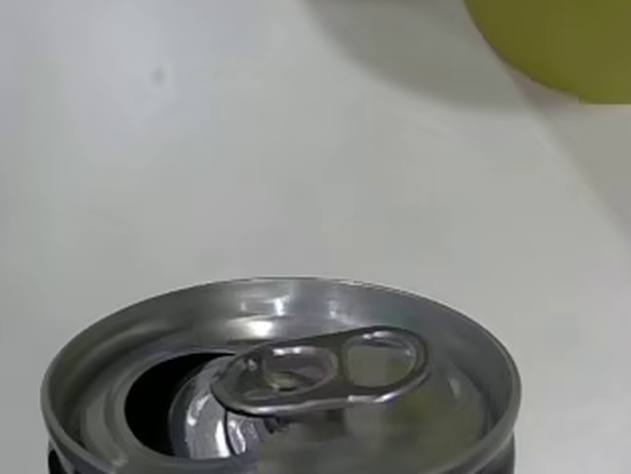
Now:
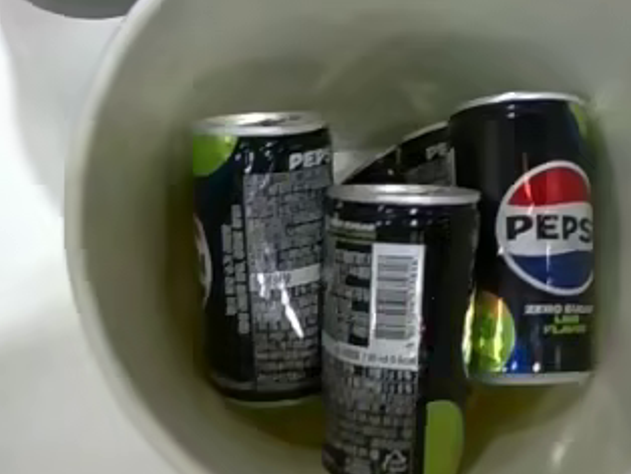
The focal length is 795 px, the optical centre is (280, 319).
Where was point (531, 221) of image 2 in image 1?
out of view
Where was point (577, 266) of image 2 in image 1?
out of view
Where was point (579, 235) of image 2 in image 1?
out of view
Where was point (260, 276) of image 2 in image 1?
out of view
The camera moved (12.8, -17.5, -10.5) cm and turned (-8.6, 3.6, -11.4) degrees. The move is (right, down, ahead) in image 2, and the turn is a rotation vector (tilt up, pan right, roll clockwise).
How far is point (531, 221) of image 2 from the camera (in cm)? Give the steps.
Match in image 1: out of view, so can't triangulate
Depth by eye: about 27.8 cm
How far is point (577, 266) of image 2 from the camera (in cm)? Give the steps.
Match in image 1: out of view, so can't triangulate
Depth by eye: about 28.0 cm
